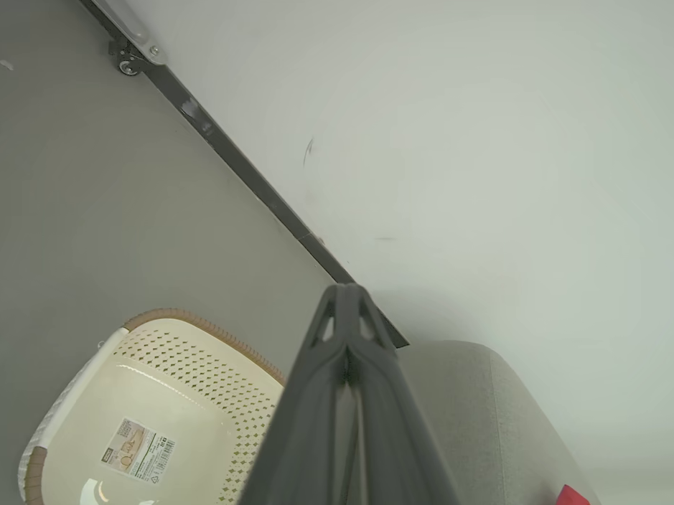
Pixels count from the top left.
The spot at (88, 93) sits 24.2in from the camera.
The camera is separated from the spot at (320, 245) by 36.2in.
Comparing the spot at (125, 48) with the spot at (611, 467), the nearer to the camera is the spot at (125, 48).
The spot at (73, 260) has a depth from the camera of 19.7in.
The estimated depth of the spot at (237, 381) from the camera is 20.4in.
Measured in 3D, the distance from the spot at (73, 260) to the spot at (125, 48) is 16.7in.
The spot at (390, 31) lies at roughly 23.7in from the camera.
